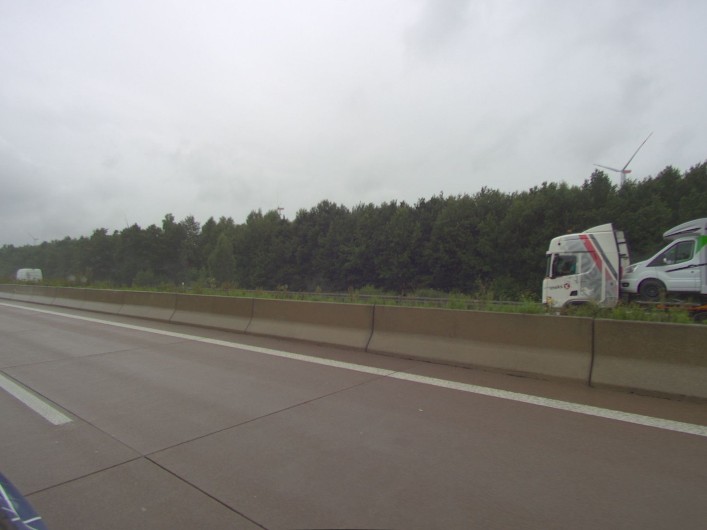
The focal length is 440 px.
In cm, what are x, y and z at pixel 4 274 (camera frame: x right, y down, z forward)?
(-2338, 59, 2912)

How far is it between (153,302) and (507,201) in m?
56.3

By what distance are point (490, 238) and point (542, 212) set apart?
6858 millimetres

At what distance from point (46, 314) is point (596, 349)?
17821 mm

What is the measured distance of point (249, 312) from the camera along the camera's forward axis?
33.9 ft

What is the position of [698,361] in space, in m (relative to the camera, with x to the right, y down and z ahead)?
(3.80, 1.04, 4.93)

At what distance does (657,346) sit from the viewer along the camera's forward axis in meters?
5.20

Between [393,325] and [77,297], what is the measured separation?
15254mm

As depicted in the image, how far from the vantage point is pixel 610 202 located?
4889 cm

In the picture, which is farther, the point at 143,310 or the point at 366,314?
the point at 143,310

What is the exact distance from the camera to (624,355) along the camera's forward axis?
534cm

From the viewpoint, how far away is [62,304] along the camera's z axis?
59.5 feet

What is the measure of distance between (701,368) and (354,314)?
4.98 metres

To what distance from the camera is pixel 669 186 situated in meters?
50.2

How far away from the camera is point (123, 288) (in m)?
15.5

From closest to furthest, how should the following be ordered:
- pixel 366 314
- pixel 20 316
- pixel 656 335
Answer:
pixel 656 335 → pixel 366 314 → pixel 20 316

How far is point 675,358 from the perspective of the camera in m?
5.05

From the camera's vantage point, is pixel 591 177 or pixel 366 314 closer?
pixel 366 314

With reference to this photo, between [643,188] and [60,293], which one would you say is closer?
[60,293]

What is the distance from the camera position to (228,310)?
1057 centimetres

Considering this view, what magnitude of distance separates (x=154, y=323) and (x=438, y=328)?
8.95 meters

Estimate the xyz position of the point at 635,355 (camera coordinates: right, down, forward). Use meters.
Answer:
(3.35, 1.05, 5.31)

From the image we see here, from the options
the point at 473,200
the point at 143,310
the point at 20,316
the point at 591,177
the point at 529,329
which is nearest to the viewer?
the point at 529,329
